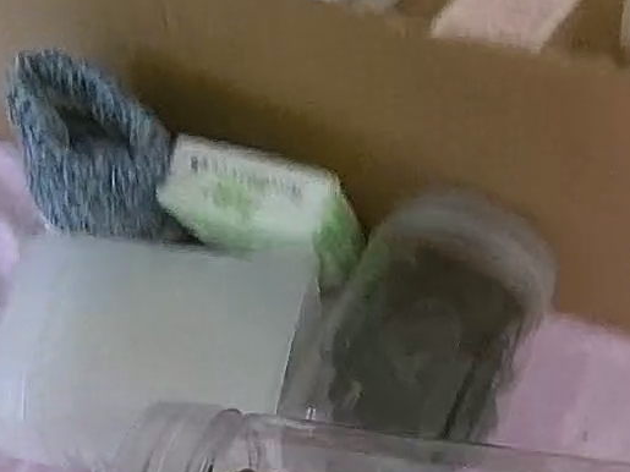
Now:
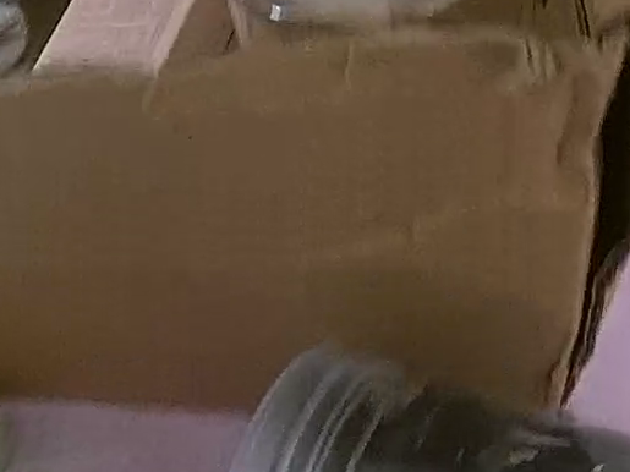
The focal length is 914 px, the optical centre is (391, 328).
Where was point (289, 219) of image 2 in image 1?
out of view
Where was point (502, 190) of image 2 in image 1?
out of view
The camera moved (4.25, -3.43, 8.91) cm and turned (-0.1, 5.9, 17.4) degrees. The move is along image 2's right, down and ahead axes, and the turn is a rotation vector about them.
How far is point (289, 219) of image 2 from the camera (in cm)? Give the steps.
In image 1: out of view, so can't triangulate
Estimated depth ≈ 12.5 cm
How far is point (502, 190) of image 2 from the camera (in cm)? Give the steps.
In image 1: out of view, so can't triangulate
Estimated depth ≈ 12.0 cm
